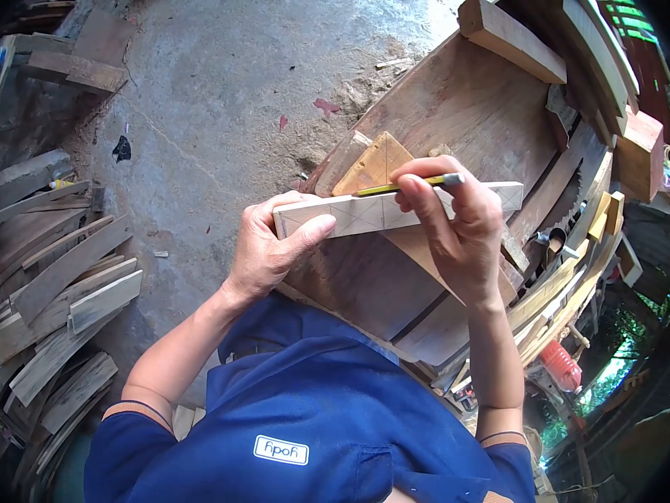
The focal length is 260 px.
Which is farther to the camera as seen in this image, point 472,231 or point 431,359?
point 431,359

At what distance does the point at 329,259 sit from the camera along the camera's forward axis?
13.20 inches

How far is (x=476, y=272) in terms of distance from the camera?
0.550 feet

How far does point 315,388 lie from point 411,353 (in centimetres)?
34.5

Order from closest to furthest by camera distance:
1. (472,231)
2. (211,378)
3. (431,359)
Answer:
(472,231)
(211,378)
(431,359)

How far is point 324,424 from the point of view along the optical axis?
15.3 centimetres

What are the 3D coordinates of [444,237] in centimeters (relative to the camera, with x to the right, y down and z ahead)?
(7.6, -1.0, 16.7)

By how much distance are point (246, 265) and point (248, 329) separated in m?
0.139

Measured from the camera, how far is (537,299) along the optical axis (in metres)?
0.575

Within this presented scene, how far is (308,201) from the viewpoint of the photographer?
0.788ft

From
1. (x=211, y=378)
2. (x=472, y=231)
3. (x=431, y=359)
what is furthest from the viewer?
(x=431, y=359)

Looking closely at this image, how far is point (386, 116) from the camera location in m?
0.265

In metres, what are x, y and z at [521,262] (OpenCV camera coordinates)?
(0.345, 0.018, 0.385)

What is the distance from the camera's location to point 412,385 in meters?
0.249

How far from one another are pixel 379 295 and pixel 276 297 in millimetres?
151

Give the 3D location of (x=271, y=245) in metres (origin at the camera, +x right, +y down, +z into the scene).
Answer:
(-0.057, -0.005, 0.227)

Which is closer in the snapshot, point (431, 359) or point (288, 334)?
point (288, 334)

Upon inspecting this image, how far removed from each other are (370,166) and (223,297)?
0.191m

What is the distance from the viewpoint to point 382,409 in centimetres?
17.8

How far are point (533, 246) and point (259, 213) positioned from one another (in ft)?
1.639

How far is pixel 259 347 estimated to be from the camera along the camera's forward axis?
30.6cm

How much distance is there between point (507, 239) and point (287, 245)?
34.9 centimetres
